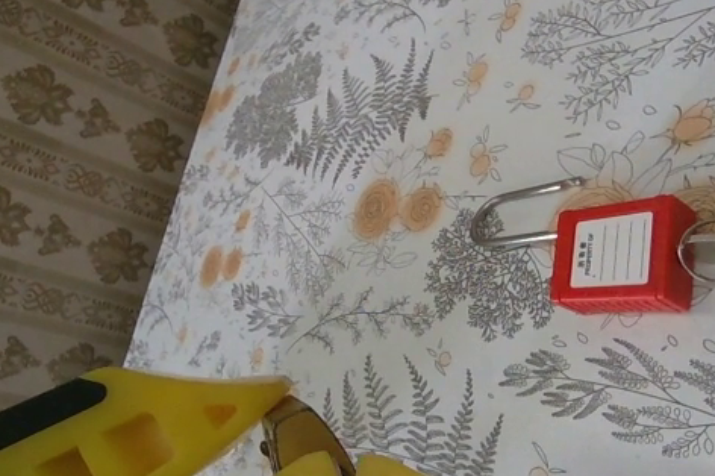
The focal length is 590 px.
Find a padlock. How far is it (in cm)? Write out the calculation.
Pixel: (627, 253)
Opposite edges: (605, 313), (627, 202)
Size in the image = √((627 − 605)² + (313 − 202)²) = 113 px
Real size ≈ 4.2 cm
Depth = focal length × real size / size in the image = 590 × 4.2 / 113 = 21.9 cm
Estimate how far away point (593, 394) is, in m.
0.227
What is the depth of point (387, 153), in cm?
37.6
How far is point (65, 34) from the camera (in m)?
0.655
